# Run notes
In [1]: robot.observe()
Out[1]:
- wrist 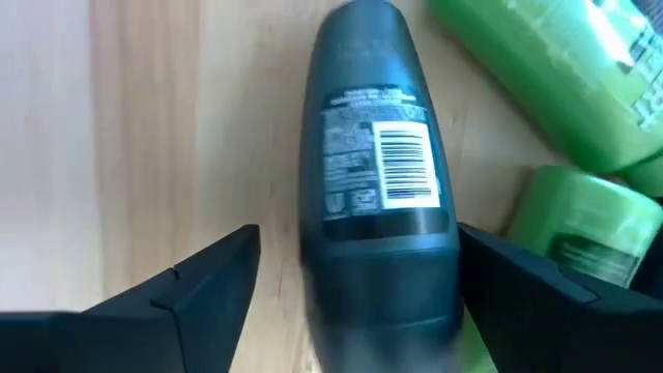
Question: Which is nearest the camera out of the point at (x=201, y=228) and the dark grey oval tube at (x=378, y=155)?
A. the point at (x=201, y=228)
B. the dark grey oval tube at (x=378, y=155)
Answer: B. the dark grey oval tube at (x=378, y=155)

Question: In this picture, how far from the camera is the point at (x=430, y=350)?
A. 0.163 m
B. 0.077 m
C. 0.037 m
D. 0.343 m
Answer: B. 0.077 m

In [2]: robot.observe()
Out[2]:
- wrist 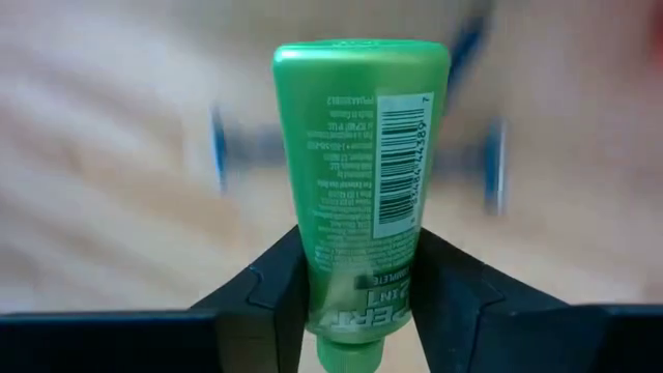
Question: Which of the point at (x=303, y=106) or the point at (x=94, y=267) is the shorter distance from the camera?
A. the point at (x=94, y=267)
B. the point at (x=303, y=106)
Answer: B. the point at (x=303, y=106)

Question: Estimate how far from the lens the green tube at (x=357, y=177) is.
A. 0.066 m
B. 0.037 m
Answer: A. 0.066 m

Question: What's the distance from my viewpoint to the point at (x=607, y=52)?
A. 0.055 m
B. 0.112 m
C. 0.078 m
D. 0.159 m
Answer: D. 0.159 m

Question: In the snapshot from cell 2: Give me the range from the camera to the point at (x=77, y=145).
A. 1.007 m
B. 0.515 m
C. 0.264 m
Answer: C. 0.264 m

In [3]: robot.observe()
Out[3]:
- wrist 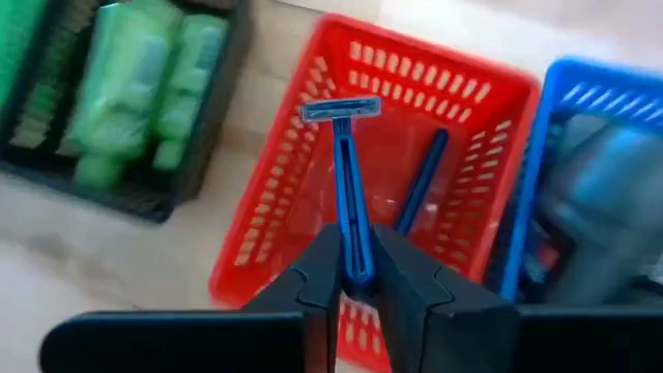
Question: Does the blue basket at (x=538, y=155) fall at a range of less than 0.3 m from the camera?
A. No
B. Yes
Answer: B. Yes

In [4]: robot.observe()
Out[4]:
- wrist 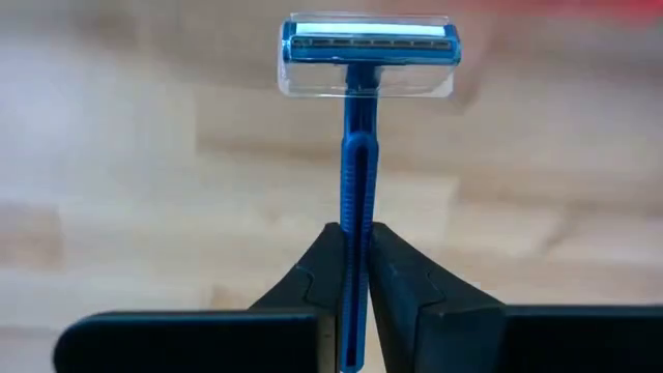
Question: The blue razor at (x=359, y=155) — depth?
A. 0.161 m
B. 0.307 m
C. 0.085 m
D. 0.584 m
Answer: C. 0.085 m

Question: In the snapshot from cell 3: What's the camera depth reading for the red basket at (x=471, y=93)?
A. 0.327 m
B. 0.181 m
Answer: B. 0.181 m

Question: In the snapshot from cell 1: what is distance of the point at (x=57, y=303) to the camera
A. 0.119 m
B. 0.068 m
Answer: A. 0.119 m

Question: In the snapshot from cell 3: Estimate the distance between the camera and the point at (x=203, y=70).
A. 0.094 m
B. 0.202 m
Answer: B. 0.202 m

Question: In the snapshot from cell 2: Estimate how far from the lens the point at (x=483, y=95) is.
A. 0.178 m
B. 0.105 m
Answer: A. 0.178 m

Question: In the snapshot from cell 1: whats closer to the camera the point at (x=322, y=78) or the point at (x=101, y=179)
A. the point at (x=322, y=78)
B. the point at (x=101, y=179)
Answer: A. the point at (x=322, y=78)

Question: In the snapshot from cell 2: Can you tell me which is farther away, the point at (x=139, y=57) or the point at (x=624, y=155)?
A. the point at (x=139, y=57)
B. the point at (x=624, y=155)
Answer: A. the point at (x=139, y=57)

